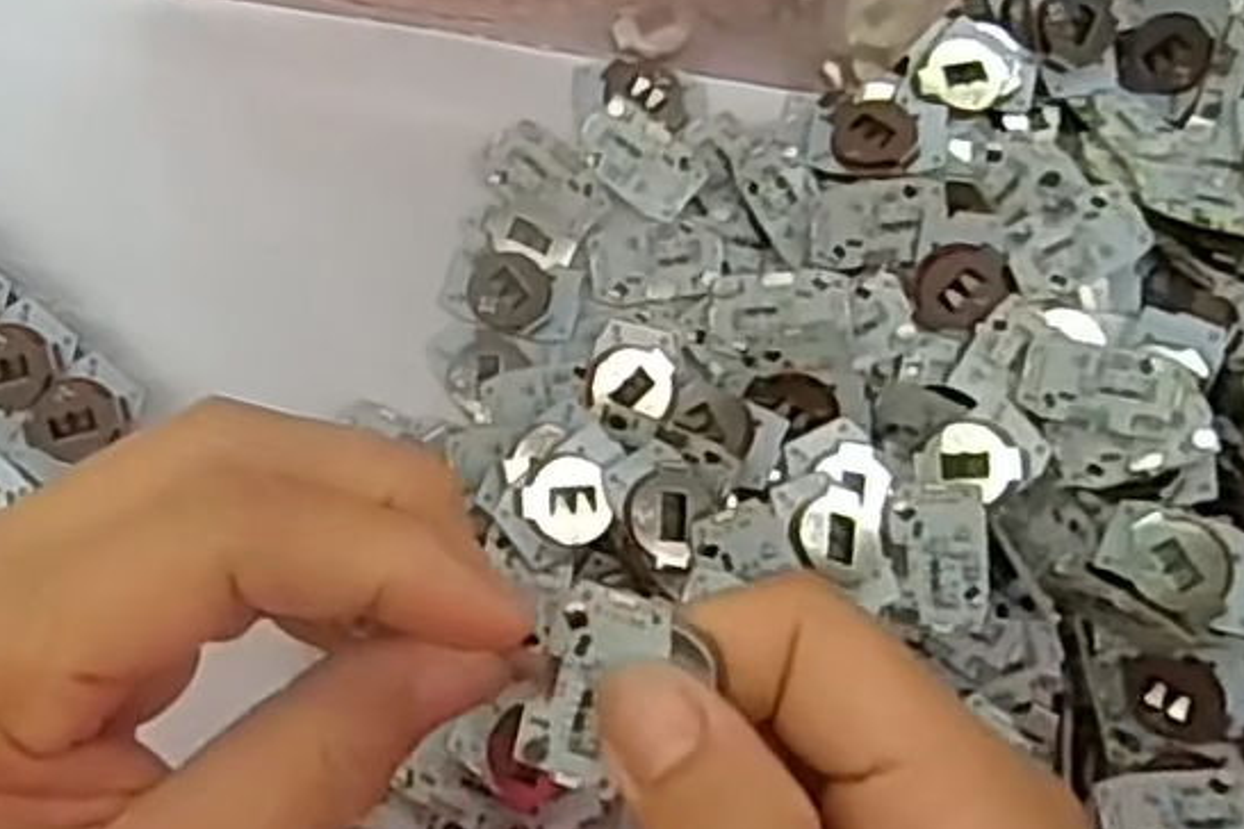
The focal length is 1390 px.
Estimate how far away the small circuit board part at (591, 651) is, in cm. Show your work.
Endpoints: (609, 588), (572, 791)
Actual span ≈ 3.2 cm
Apparent span = sqrt((609 - 572)^2 + (791 - 588)^2) = 206 px
Depth = focal length * actual span / apparent span = 1390 * 3.2 / 206 = 21.6 cm
